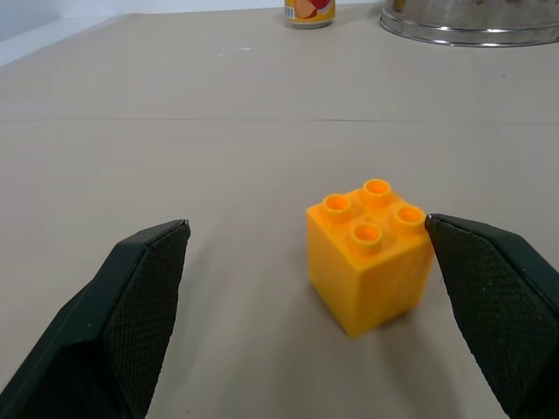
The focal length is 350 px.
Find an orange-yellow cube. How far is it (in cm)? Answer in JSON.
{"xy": [371, 253], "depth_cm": 10.0}
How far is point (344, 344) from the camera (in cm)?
11.9
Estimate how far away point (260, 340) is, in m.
0.122
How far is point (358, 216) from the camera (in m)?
0.113
